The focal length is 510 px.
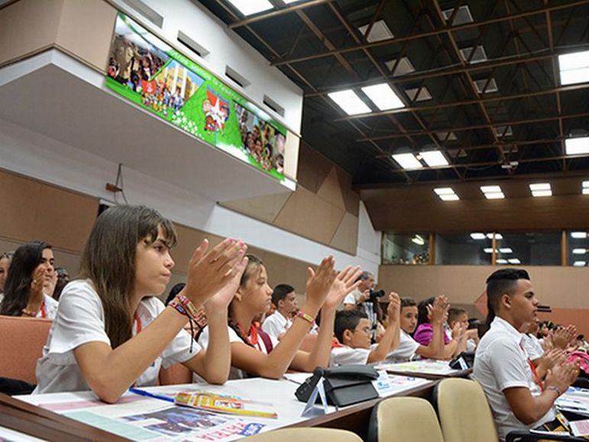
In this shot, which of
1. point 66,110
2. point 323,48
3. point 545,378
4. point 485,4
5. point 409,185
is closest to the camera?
point 545,378

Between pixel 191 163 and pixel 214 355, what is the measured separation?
493 centimetres

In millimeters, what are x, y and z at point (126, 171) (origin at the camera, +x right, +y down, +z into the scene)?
(-2202, -646, 6620)

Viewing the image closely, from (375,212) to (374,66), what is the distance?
5.43 metres

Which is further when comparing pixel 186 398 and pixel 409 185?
pixel 409 185

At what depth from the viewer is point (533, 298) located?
114 inches

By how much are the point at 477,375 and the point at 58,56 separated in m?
4.21

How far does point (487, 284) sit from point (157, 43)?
4.18 m

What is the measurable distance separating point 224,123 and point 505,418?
472 centimetres

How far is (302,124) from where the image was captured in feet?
32.6

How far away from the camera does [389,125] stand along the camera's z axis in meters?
9.72

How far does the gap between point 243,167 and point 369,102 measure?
2554 millimetres

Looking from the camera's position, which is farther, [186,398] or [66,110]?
[66,110]

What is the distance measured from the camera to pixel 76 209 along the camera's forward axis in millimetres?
6018

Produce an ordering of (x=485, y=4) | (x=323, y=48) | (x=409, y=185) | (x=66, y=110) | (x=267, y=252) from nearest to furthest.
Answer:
(x=66, y=110) < (x=485, y=4) < (x=323, y=48) < (x=267, y=252) < (x=409, y=185)

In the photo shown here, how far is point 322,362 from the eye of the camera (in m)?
2.48

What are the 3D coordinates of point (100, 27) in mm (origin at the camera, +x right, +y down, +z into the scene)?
(-1866, -1855, 4859)

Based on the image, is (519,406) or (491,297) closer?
(519,406)

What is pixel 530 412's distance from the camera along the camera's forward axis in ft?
7.81

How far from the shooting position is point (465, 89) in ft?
27.5

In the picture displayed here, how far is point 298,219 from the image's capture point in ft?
32.6

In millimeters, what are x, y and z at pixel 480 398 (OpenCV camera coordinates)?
(836, 796, 2279)

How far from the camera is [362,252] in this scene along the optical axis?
39.7ft
